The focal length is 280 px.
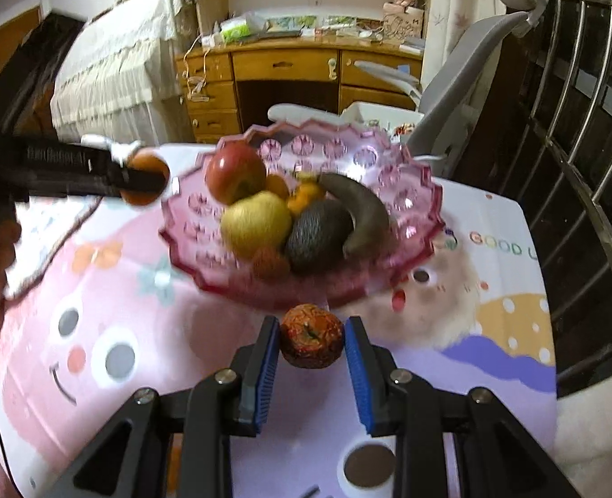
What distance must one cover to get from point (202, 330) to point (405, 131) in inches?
30.09

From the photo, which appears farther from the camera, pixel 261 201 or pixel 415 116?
pixel 415 116

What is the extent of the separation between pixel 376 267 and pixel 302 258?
0.200 feet

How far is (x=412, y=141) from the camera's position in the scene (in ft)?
1.548

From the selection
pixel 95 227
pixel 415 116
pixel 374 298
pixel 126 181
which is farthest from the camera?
pixel 415 116

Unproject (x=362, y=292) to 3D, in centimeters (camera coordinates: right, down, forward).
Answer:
(3.7, 2.9, 17.6)

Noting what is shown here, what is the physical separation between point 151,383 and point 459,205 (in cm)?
41.1

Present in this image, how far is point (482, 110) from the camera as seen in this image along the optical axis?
0.606 metres

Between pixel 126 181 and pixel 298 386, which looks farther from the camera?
pixel 298 386

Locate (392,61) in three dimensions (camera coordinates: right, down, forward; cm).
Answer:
(31.9, -70.2, 81.6)

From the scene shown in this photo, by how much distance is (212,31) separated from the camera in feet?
3.704

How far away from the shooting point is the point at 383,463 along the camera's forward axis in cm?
15.3

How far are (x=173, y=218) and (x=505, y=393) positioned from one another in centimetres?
34.6

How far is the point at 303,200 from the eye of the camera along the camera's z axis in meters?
0.284

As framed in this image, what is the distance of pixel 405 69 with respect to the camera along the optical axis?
0.823 m

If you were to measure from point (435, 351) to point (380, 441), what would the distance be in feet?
0.300

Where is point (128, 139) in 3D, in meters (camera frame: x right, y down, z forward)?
(-1.093, -0.676, 1.337)

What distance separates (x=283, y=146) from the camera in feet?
1.117

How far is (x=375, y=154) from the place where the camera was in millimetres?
311

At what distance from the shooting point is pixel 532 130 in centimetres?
46.0

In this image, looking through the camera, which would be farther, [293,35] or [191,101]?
[191,101]

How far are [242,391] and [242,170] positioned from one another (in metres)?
0.221

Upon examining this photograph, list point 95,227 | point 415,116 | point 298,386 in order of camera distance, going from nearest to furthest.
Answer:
point 298,386
point 95,227
point 415,116
